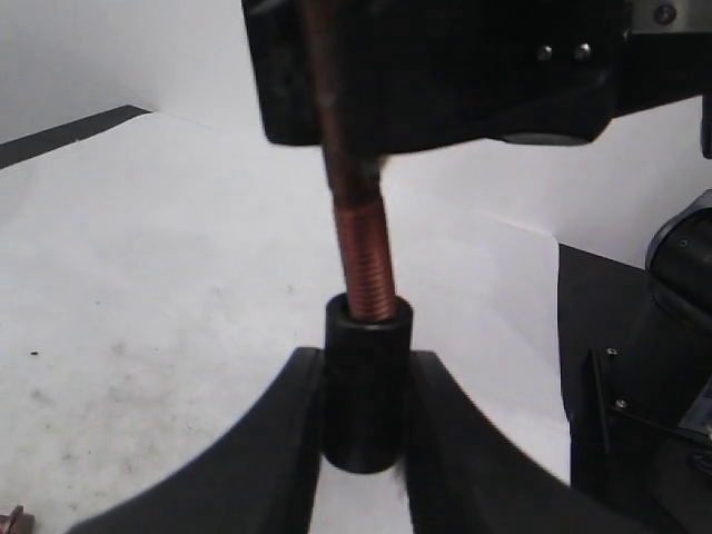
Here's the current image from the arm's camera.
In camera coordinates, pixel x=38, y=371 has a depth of 0.368m.
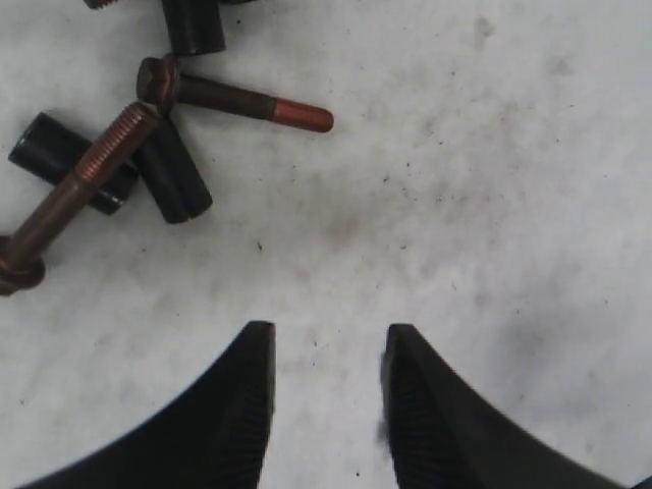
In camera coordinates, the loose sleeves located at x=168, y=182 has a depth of 0.163m.
